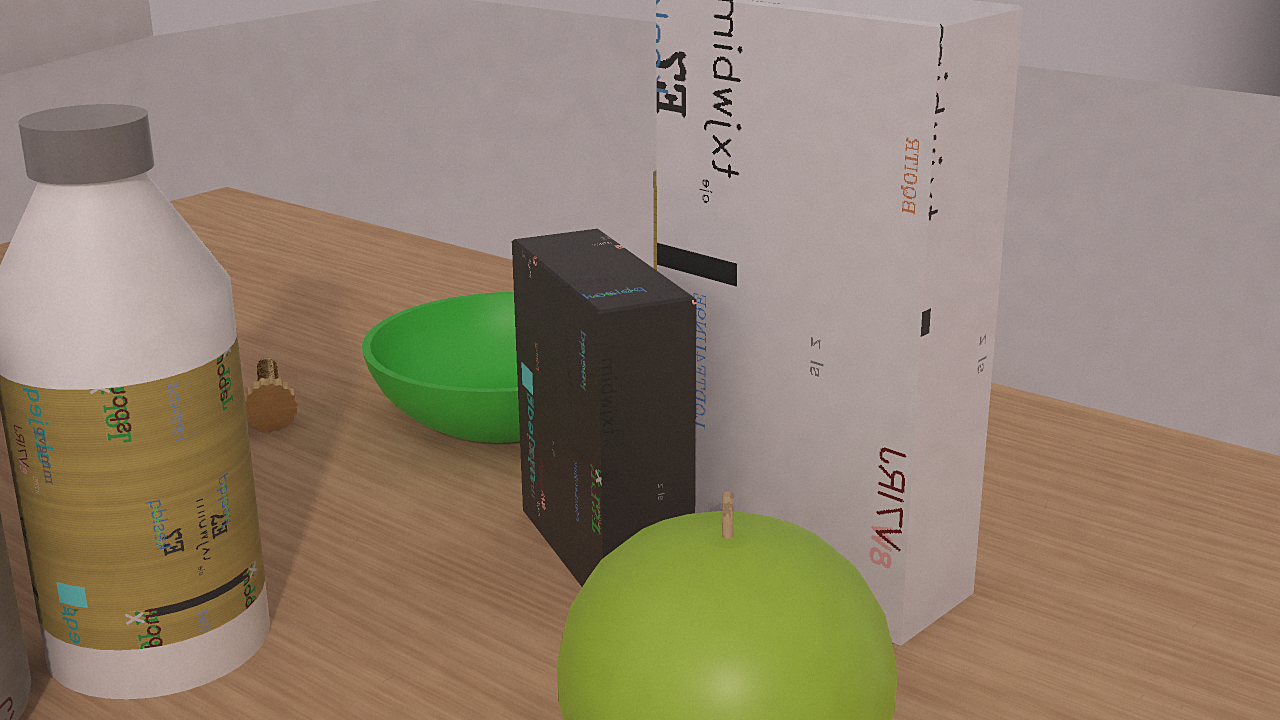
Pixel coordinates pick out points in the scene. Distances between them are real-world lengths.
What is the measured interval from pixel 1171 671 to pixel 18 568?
0.337 meters

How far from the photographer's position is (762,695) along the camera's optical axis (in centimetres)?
30.3

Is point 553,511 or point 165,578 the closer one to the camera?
point 165,578

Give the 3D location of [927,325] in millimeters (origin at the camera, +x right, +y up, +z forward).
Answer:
(73, 9, 381)

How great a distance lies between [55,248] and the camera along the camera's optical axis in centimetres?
35.9

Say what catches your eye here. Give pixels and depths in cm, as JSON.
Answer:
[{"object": "box", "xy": [842, 267], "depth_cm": 39.0}, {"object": "bolt", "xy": [270, 399], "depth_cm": 54.7}]

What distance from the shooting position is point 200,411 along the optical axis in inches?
14.87

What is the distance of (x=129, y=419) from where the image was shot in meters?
0.366

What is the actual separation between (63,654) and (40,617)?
0.041 ft

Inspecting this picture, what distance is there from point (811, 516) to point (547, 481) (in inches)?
3.36

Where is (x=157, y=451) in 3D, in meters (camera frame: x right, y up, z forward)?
(-0.120, -0.023, 0.372)

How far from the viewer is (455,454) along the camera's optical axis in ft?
1.746

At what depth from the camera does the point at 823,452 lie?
412 millimetres

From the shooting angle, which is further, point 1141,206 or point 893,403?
point 1141,206

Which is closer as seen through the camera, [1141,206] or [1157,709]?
[1157,709]

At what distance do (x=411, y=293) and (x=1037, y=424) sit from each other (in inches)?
11.59

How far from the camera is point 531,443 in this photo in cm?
46.9

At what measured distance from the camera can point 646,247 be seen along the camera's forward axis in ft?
9.904
